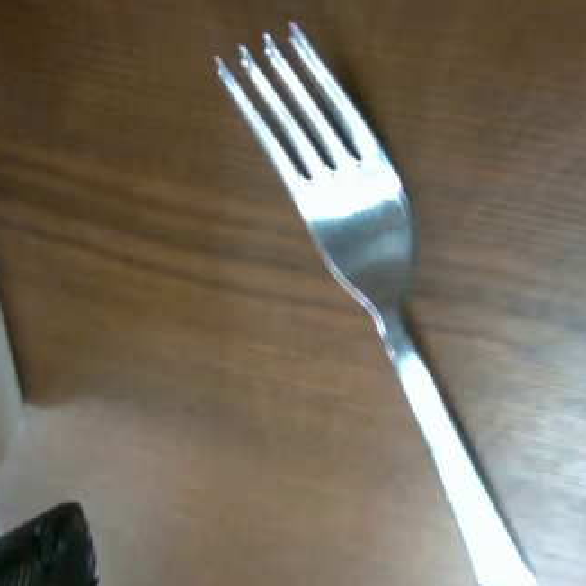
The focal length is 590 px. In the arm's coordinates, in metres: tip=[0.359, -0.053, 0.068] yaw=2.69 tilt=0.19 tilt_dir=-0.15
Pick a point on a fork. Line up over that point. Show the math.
Fork: pixel (340, 178)
Where the gripper would land: (409, 322)
Offset right in the image ≈ -0.019 m
Offset up in the image ≈ 0.040 m
Image right, in the arm's axes = (cos(yaw), sin(yaw)) = (cos(2.69), sin(2.69)) = (-0.900, 0.436)
Image up, in the arm's axes = (-sin(yaw), cos(yaw)) = (-0.436, -0.900)
Move = offset right × image right + offset up × image up = -0.019 × (-0.900, 0.436) + 0.040 × (-0.436, -0.900) = (0.000, -0.044) m
New position = tip + move = (0.359, -0.053) + (0.000, -0.044) = (0.359, -0.097) m
Distance to move = √(0.000² + (-0.044)²) = 0.044 m
Already lined up (within 0.02 m)? 0.044 ≥ 0.02, so no
